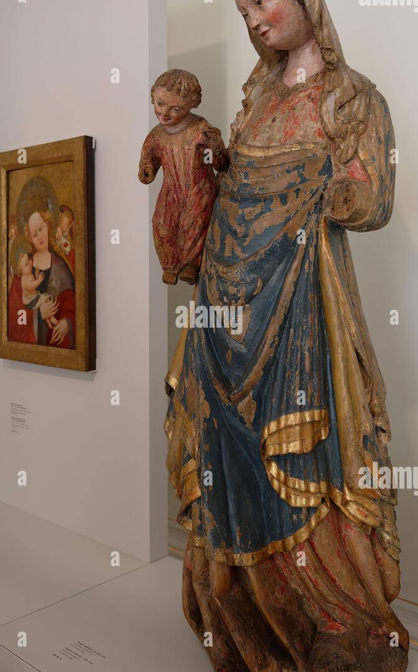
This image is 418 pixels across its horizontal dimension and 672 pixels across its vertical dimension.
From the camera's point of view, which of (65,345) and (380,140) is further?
(65,345)

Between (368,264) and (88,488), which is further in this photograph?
(88,488)

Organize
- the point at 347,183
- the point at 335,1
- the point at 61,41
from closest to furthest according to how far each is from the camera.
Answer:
the point at 347,183
the point at 335,1
the point at 61,41

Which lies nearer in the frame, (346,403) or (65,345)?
(346,403)

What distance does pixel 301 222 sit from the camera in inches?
70.9

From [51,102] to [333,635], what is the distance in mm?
2602

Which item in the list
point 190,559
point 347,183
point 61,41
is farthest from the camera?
point 61,41

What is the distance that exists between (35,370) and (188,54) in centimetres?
170

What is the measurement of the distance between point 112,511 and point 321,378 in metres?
1.66

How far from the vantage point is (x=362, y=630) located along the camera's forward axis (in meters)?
1.88

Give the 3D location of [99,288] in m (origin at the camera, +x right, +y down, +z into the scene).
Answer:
(-0.49, -0.21, 3.16)

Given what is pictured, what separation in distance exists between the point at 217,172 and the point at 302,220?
1.82 feet

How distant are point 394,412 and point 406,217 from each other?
731 mm

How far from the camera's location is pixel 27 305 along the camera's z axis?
138 inches

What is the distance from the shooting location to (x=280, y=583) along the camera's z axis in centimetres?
195

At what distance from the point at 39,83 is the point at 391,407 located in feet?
7.25

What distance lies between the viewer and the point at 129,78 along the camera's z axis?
2907 millimetres

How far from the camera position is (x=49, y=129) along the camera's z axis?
3.33 metres

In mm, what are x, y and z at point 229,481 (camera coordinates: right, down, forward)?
(57, 402, 1933)

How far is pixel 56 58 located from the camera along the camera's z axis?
3.27 metres

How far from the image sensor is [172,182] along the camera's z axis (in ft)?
6.53

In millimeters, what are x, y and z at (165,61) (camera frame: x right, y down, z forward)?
(-175, -1114, 2873)

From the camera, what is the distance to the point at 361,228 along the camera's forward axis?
174 cm
